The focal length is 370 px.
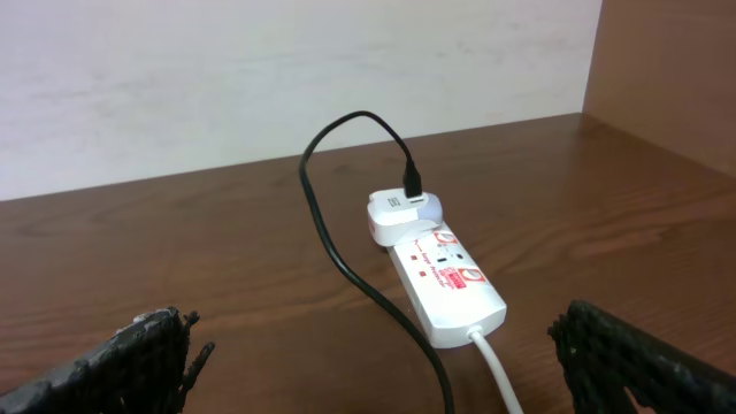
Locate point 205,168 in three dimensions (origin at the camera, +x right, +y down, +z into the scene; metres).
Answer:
(-0.255, -0.059, 0.596)

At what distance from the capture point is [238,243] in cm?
41.8

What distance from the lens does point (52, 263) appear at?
414mm

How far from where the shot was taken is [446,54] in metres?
0.59

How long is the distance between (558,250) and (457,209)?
0.12 m

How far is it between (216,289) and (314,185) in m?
0.21

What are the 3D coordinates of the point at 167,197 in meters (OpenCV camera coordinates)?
(-0.281, -0.011, 0.529)

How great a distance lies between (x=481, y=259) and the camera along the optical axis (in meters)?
0.36

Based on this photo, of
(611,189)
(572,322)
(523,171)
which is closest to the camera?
(572,322)

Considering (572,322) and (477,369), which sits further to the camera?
(477,369)

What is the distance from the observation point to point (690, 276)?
1.057ft

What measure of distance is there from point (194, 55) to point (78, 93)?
0.544 ft

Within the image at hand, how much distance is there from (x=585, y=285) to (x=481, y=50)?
0.42m

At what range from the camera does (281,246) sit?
405mm

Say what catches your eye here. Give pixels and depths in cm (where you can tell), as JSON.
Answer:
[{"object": "black charger cable", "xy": [323, 234]}, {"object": "white adapter", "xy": [396, 215], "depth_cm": 34.1}]

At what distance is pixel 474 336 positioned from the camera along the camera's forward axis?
0.27 m

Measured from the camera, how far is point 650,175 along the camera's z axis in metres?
0.48

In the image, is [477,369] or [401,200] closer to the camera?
[477,369]
